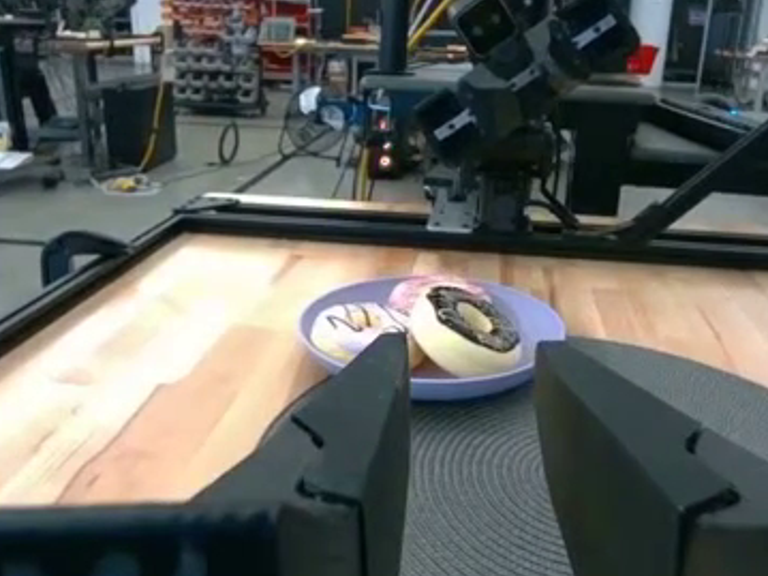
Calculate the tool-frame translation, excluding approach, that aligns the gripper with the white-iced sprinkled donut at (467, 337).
Move the gripper 2.0 cm to the right and 15.5 cm down.
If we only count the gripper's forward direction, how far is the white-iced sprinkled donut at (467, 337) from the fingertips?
About 30.7 cm, forward only.
